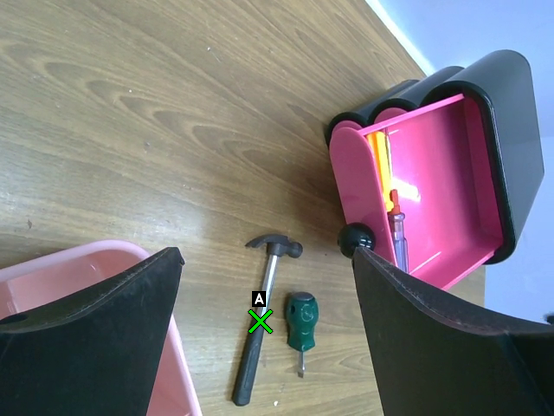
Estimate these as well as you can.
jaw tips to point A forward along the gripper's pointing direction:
50 mm.
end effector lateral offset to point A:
Left: 12 mm.
